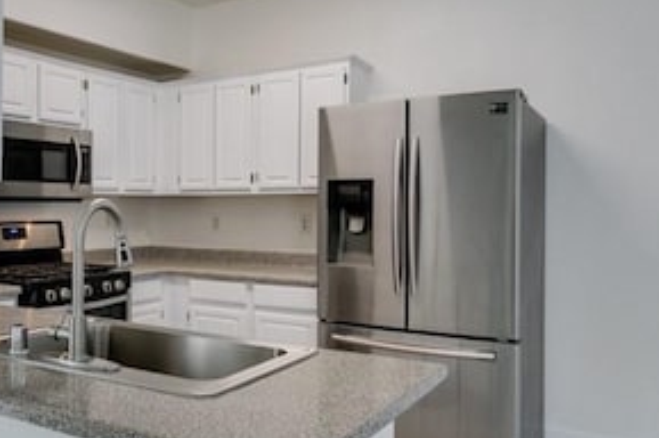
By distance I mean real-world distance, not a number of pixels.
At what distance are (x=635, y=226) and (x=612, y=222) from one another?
4.0 inches

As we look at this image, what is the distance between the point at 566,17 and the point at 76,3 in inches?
110

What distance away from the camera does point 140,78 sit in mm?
4591

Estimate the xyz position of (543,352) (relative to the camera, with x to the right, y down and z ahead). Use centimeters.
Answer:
(112, 73, 399)

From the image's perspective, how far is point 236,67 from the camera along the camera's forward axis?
4801 mm

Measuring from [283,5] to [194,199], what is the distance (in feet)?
5.08

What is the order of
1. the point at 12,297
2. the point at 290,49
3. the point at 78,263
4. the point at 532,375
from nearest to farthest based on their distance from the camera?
the point at 78,263
the point at 12,297
the point at 532,375
the point at 290,49

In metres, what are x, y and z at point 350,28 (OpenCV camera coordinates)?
(0.10, -1.25, 4.42)

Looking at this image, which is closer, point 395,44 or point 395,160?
point 395,160

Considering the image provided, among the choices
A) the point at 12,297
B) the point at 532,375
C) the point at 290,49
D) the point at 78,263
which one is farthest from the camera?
the point at 290,49

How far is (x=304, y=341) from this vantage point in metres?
3.96

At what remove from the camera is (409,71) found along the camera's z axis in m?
4.27

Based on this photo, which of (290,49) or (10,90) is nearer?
(10,90)

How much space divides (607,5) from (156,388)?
3.39 m

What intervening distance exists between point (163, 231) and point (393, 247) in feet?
7.38

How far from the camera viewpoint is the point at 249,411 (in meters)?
1.33

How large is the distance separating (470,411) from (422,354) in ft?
1.06

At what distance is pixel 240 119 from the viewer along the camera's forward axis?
434 centimetres

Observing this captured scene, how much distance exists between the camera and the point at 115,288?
3660mm

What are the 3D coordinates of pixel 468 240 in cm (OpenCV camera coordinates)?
(61, 10, 329)

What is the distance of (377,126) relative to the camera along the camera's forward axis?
3457 millimetres

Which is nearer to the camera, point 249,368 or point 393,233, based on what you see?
point 249,368

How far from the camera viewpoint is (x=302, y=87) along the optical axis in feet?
13.7
